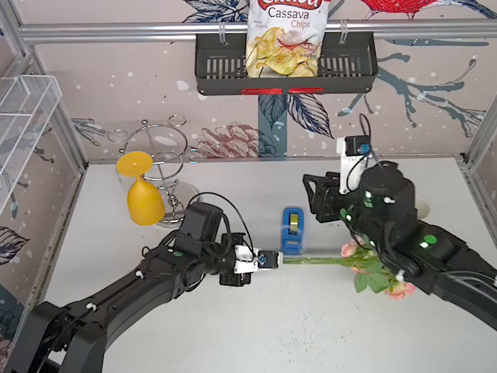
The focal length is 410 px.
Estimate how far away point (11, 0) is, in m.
0.895
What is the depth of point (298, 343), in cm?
88.1
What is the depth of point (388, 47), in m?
1.008
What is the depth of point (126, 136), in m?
0.972
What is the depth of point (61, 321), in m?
0.483
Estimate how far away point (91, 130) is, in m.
1.196
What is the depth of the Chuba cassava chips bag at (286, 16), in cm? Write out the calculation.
Actual size ≈ 16.9 cm
Edge pixels: (246, 15), (326, 17)
Size in the image = √((326 - 246)² + (17 - 15)²) = 80 px
Distance from the camera = focal length × actual size / size in the image = 410 × 16.9 / 80 = 86.6 cm
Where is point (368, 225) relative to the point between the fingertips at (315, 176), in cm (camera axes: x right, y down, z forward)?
5.6, 7.8, -15.4
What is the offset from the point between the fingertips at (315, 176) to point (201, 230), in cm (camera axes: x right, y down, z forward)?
-20.0, 9.3, -6.4
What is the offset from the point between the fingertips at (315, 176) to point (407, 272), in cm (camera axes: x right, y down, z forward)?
9.0, 13.4, -21.5
